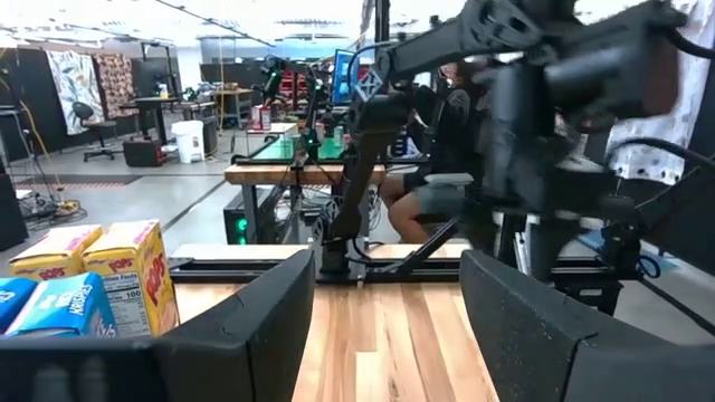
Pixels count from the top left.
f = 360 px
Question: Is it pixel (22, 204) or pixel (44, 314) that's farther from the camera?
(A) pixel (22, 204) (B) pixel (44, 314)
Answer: (A) pixel (22, 204)

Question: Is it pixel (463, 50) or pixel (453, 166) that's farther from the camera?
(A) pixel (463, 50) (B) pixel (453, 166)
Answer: (B) pixel (453, 166)

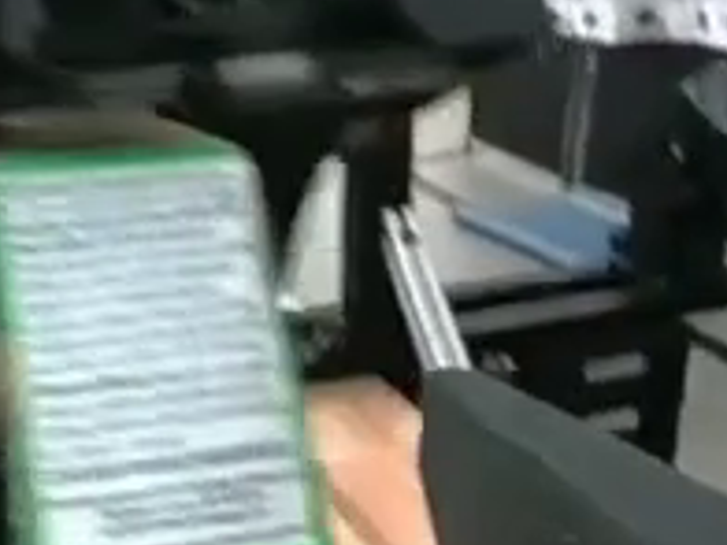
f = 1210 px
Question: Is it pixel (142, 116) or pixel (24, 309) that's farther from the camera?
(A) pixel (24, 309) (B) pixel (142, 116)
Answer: (B) pixel (142, 116)

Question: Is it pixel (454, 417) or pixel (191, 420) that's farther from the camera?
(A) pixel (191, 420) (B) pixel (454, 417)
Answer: (A) pixel (191, 420)

